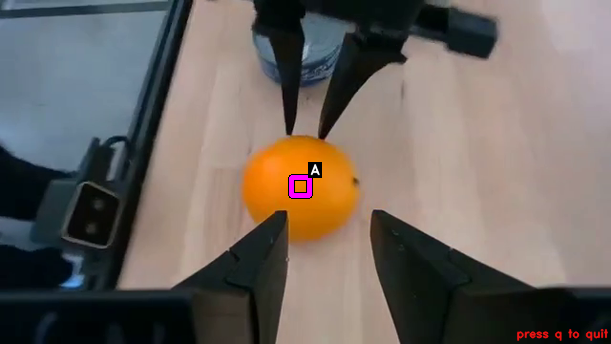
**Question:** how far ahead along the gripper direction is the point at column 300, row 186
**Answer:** 7.7 cm.

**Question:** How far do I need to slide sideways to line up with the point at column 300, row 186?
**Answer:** Left 1.3 cm.

